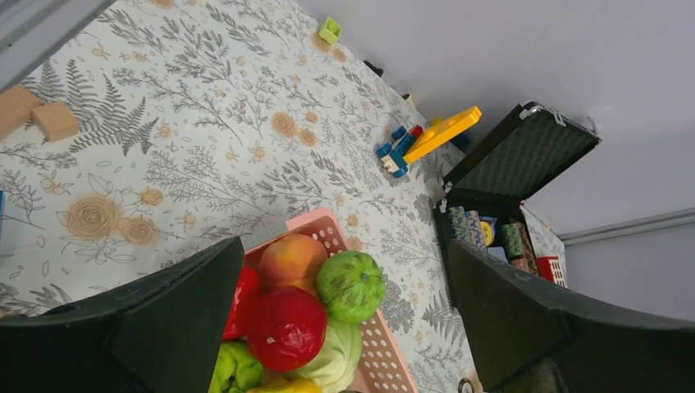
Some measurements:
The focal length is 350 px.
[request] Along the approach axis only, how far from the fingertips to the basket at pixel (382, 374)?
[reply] 0.032 meters
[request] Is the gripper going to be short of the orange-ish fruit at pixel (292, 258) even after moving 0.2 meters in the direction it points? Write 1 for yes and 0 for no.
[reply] 0
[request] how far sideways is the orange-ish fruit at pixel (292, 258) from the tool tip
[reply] 0.057 meters to the left
